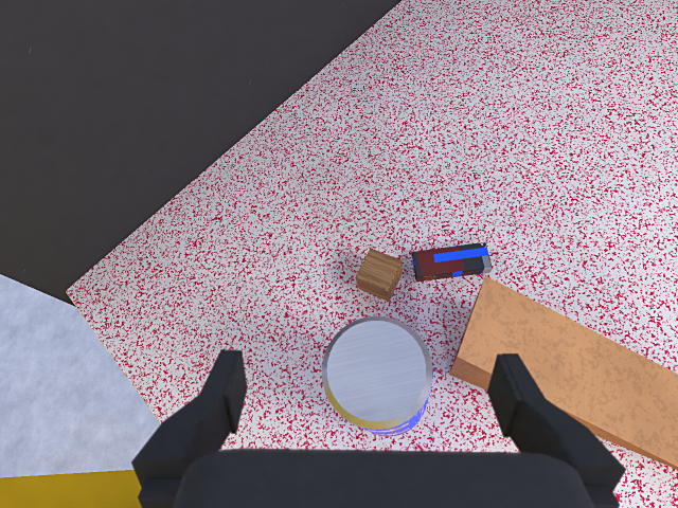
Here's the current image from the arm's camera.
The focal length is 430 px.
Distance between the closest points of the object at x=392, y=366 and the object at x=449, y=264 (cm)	7.0
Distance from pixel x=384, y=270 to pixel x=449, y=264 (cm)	6.2
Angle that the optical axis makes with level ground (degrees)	64
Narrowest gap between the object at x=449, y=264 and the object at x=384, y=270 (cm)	1.1
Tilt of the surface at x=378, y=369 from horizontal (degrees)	0
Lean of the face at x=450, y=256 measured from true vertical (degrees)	90
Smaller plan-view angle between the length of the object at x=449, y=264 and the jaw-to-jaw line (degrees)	5
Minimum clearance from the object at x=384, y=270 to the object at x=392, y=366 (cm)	4.8
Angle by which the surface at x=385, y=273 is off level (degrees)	0
